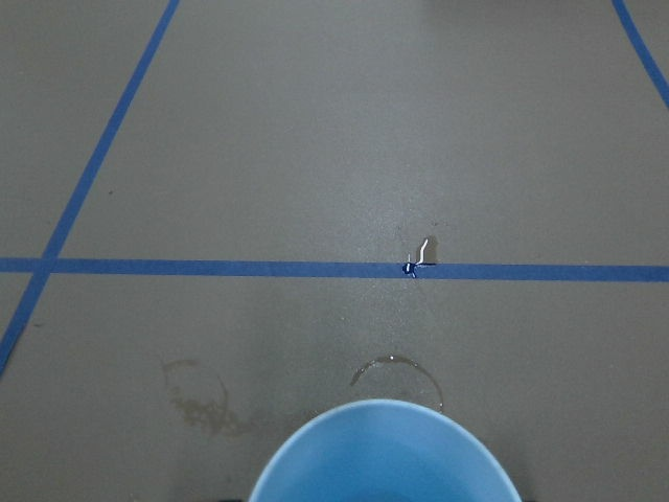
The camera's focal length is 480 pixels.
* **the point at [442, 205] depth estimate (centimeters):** 29.1
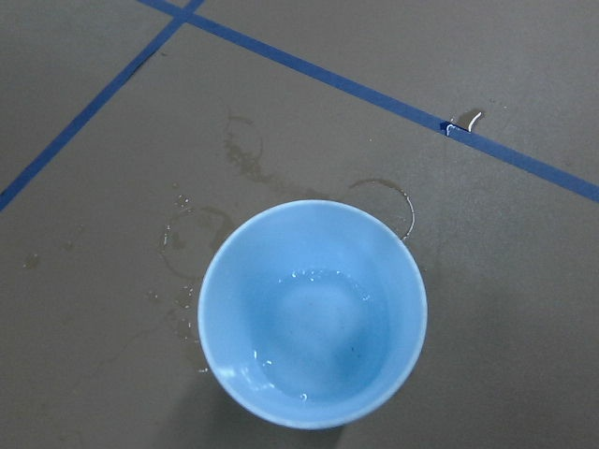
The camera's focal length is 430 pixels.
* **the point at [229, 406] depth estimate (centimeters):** 21.3
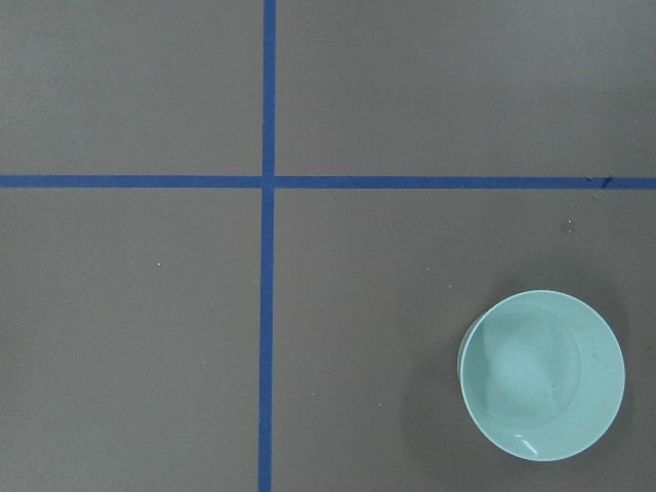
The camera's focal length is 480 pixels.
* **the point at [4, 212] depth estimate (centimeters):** 37.5
